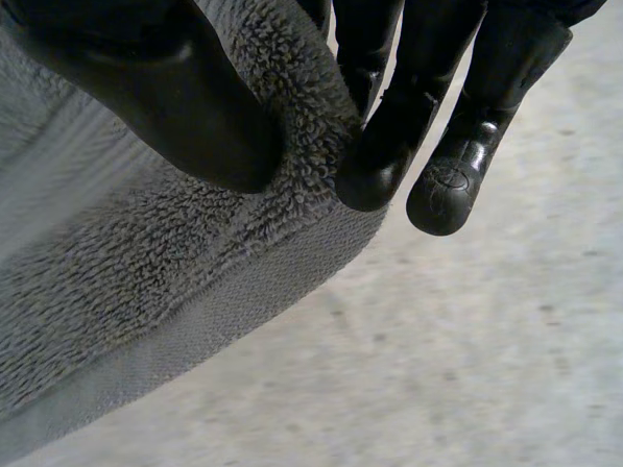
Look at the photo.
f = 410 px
The camera is separated from the point at (585, 165) by sixty-seven centimetres.
From where the picture was taken, the point at (558, 157) is about sixty-six centimetres away.
The depth of the point at (176, 451) is forty-five centimetres.
Subtracting the depth of the point at (440, 444) from that of the point at (597, 33) gives twenty-three centimetres.
The point at (327, 351) lies at roughly fifty-one centimetres from the camera.
